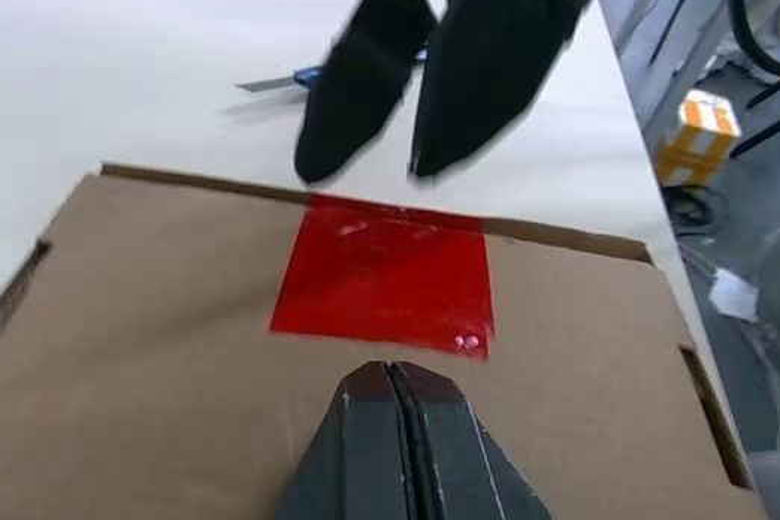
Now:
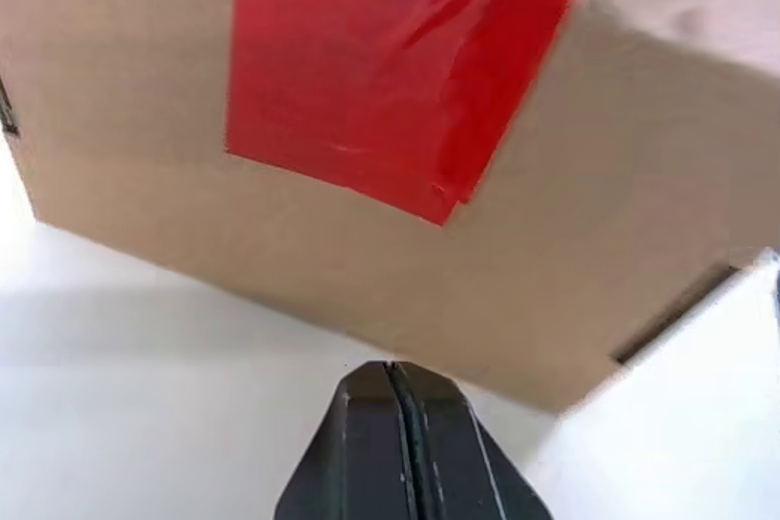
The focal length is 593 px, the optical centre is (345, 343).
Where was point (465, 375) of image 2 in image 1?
hidden
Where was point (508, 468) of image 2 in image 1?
on the gripper
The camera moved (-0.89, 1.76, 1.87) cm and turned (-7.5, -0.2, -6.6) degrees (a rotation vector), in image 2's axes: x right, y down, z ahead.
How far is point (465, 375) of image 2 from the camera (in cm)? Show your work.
Same point in image 1: hidden, so can't triangulate
Estimated depth ≈ 12.9 cm
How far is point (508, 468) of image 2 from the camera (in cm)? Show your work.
Same point in image 1: it moves with the camera, so can't triangulate
Estimated depth ≈ 6.8 cm
